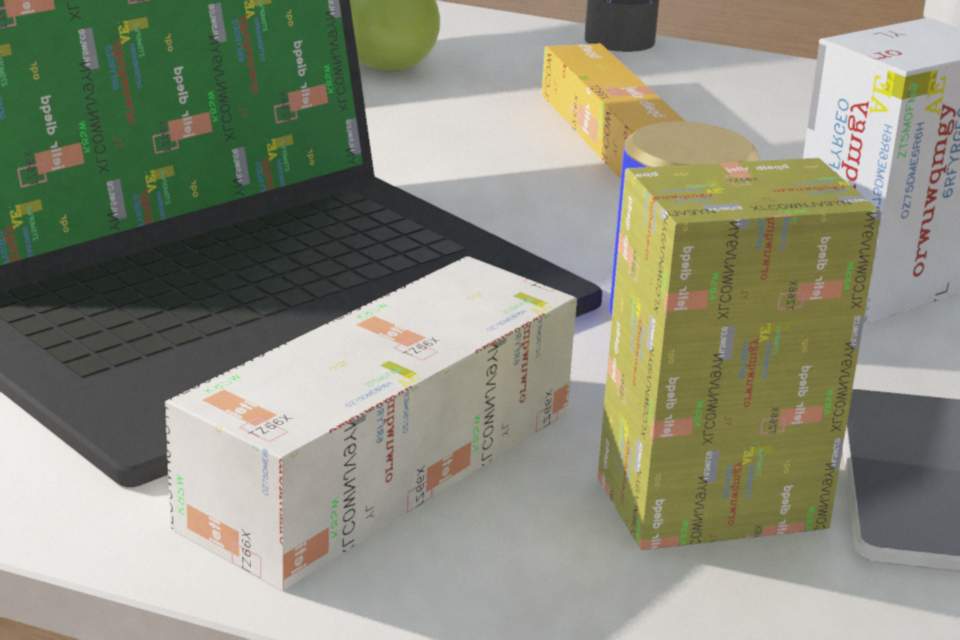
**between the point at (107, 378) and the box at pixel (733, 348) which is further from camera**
The point at (107, 378)

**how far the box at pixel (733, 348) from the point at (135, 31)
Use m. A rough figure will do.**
Approximately 0.45 m

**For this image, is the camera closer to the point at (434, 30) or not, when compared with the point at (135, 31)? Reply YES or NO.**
NO

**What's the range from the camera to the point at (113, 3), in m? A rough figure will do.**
Approximately 1.01 m

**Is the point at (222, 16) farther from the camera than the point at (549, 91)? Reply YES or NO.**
NO

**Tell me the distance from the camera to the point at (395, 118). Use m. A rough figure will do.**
Approximately 1.28 m

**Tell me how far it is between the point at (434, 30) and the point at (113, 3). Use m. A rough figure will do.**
Approximately 0.39 m

